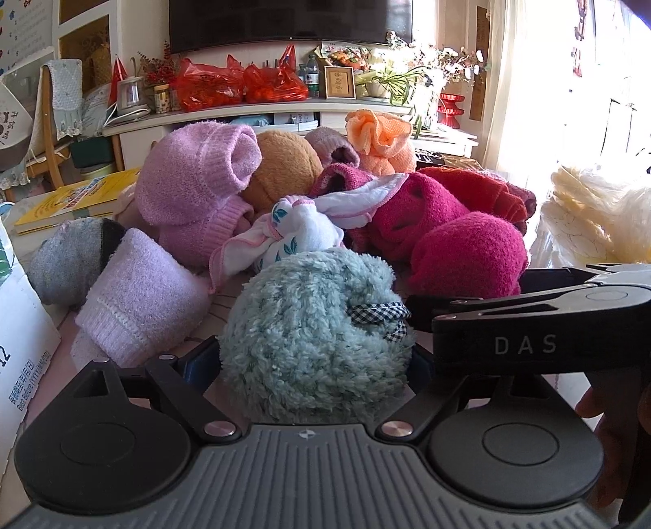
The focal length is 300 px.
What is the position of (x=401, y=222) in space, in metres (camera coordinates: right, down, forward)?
(0.059, -0.029, 0.188)

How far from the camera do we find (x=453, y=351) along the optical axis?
84 millimetres

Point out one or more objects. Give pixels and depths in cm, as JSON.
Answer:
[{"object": "teal sock", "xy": [313, 337], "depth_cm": 10.6}, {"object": "TV", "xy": [284, 20], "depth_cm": 108.9}]

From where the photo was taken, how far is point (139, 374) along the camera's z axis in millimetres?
84

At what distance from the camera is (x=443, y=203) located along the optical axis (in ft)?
0.597

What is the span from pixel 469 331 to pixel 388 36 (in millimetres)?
1600

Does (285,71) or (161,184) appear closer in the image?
(161,184)

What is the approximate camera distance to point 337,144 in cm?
25.1

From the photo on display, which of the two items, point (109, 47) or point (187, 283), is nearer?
point (187, 283)

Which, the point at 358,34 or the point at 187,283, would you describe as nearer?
the point at 187,283

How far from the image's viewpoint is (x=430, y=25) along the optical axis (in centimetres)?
111.3

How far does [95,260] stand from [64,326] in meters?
0.058

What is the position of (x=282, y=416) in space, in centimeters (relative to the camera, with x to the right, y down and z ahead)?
(-1.0, 5.4, 10.0)

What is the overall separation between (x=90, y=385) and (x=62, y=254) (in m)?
0.145

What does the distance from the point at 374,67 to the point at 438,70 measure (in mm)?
337

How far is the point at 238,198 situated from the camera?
0.678ft

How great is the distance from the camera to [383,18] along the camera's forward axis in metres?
1.085

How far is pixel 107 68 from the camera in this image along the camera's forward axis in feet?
3.773
